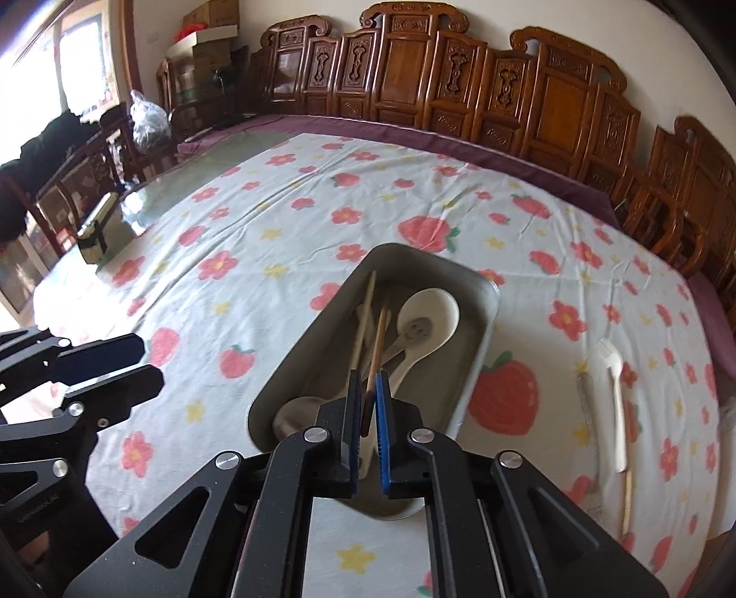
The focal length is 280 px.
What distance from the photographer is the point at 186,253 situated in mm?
337

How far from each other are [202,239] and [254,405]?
0.998ft

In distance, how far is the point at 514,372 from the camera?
0.762 ft

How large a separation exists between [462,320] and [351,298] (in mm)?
109

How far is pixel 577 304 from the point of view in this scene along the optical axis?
28.4cm

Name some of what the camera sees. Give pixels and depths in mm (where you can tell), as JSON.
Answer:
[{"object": "spoons", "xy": [430, 313], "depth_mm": 250}, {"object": "tablecloth", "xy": [258, 239], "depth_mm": 349}, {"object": "grey tray", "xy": [483, 318]}, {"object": "wooden chopstick", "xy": [378, 341], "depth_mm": 239}]

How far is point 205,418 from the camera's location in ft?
0.663

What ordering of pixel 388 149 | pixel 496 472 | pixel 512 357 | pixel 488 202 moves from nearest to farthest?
1. pixel 496 472
2. pixel 512 357
3. pixel 488 202
4. pixel 388 149

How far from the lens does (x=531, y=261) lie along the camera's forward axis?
331mm

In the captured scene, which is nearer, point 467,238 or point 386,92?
point 467,238

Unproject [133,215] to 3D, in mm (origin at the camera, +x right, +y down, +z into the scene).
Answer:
(-508, -208, 436)

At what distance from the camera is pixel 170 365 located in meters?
0.230

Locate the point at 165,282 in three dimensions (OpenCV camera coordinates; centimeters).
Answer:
(-26.2, -3.6, 30.2)

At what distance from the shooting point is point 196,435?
0.192m

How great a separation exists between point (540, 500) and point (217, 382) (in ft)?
0.820

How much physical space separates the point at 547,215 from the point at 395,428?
1.628ft

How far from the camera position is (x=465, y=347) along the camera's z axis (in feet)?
0.810
